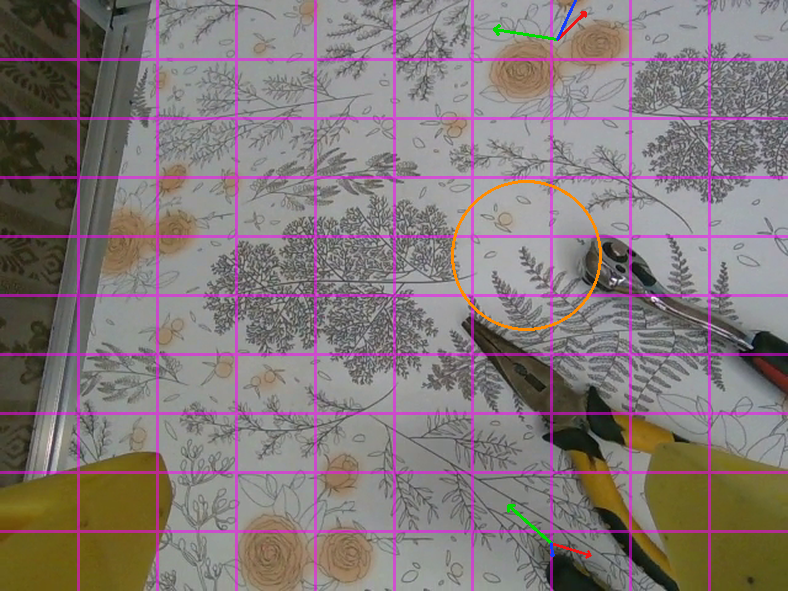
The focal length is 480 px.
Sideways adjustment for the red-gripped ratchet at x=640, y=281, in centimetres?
That's 11.2 cm right.

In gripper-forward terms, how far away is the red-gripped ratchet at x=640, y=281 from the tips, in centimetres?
About 13.6 cm, forward only.

